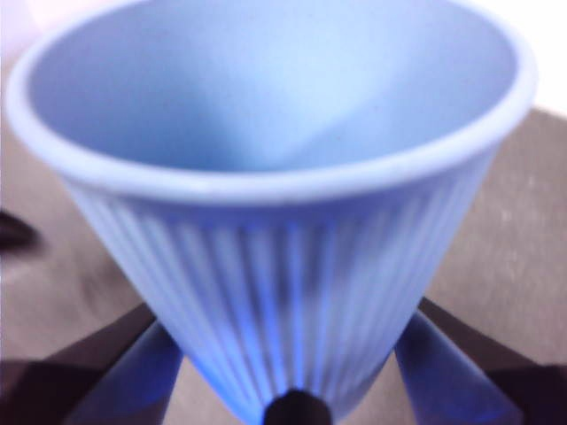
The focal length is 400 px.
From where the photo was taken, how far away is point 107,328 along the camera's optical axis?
3.45 inches

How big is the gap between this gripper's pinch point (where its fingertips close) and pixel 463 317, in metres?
0.349

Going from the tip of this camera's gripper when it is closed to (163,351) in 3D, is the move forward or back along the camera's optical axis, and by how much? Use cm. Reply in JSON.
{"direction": "back", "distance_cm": 3.8}

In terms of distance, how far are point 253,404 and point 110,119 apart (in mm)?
69

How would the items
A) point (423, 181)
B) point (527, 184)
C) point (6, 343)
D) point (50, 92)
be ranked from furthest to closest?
point (527, 184) → point (6, 343) → point (50, 92) → point (423, 181)

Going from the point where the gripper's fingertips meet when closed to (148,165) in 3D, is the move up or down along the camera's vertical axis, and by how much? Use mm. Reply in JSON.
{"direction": "up", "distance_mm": 37}

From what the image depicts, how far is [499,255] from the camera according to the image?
474 mm

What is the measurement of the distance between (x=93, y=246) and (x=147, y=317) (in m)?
0.419

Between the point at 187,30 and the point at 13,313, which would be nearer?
the point at 187,30

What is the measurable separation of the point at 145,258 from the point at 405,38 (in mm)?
75

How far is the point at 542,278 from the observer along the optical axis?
45.5cm

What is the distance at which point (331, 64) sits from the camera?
105 mm

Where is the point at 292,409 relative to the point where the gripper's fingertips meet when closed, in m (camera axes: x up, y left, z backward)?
(-0.016, -0.001, 0.050)

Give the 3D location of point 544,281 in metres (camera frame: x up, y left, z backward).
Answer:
(-0.079, -0.286, -0.452)

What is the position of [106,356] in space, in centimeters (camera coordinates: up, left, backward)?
(-2.7, 3.4, -7.4)

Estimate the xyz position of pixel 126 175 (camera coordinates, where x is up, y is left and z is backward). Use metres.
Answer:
(0.004, 0.020, -0.049)

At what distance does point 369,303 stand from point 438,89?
0.164ft

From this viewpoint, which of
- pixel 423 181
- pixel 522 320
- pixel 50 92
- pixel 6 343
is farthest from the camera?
pixel 522 320

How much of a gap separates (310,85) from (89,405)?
0.290 feet

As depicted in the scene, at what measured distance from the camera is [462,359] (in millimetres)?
77

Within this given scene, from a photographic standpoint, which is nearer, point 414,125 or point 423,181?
point 423,181

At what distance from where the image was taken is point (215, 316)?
0.224ft

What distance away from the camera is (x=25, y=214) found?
49.3 centimetres

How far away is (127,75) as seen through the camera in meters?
0.090

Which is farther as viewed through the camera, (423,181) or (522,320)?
(522,320)

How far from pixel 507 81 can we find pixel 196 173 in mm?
78

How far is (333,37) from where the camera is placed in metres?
0.102
